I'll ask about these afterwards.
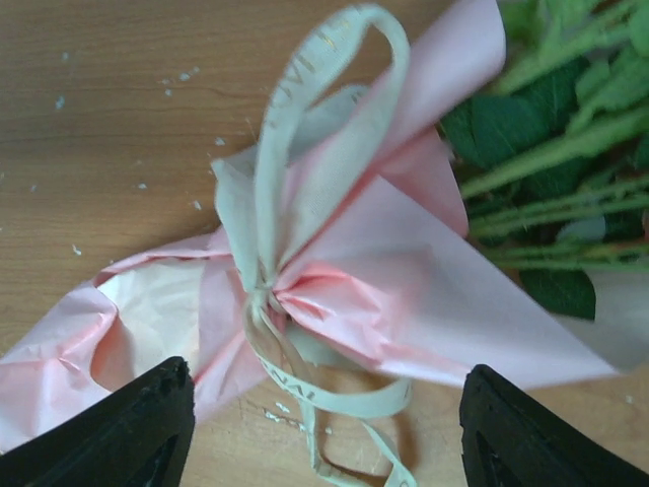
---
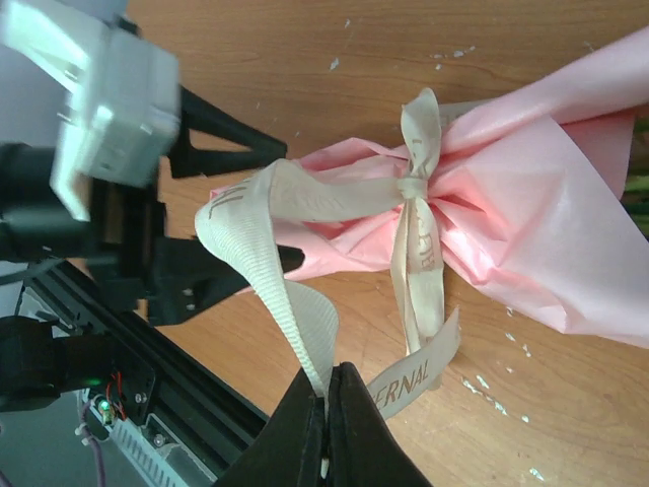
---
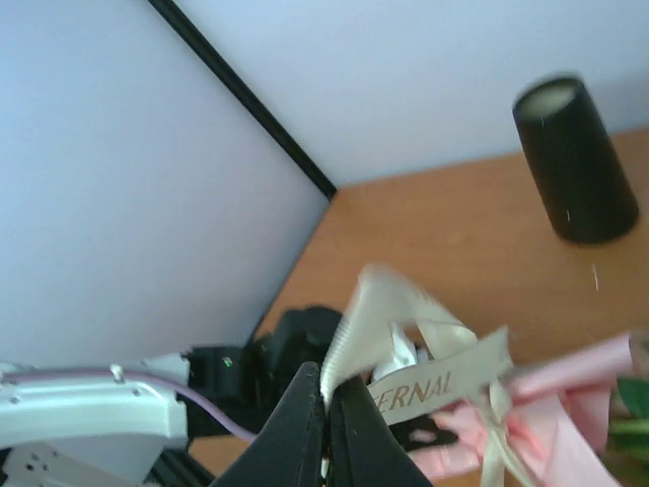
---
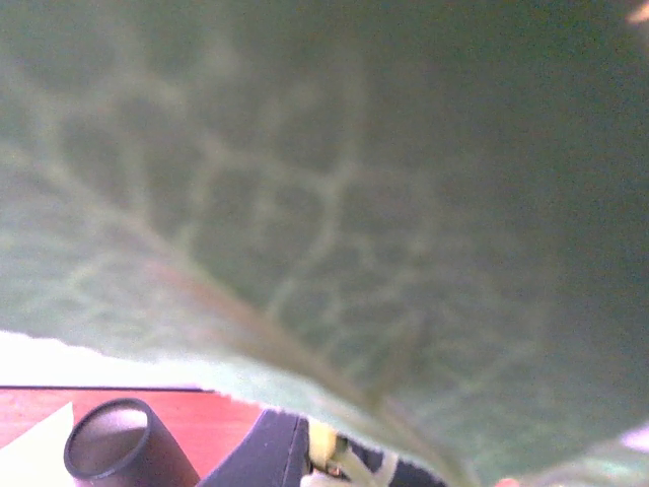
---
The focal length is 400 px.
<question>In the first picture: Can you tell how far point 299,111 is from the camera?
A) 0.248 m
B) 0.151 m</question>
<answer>B)</answer>
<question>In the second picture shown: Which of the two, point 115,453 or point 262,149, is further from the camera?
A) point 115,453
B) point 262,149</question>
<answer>A)</answer>
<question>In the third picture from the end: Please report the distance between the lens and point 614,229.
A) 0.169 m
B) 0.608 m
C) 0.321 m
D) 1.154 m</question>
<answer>A)</answer>
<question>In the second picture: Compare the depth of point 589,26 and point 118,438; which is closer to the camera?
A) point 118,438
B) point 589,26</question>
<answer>B)</answer>
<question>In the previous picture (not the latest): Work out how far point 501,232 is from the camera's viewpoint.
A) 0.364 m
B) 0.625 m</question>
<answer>B)</answer>
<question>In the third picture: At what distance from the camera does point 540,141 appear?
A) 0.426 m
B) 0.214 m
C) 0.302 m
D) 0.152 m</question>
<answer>A)</answer>
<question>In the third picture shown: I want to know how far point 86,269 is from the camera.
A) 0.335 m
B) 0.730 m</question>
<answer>B)</answer>
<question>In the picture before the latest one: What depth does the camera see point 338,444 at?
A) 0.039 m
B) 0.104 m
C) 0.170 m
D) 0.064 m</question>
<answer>D)</answer>
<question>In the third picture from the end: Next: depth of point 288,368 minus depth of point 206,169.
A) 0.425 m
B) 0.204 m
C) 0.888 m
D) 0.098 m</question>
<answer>D)</answer>
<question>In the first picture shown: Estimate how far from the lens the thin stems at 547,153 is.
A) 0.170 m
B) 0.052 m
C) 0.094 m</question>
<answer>A)</answer>
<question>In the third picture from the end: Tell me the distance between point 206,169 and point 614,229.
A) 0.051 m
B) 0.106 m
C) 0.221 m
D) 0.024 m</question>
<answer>C)</answer>
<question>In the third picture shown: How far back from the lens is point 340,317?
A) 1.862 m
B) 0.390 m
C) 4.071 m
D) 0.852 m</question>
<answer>B)</answer>
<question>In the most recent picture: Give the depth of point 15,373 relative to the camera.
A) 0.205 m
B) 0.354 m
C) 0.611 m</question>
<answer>C)</answer>
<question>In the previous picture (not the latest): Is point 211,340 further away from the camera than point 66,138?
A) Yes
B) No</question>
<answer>A)</answer>
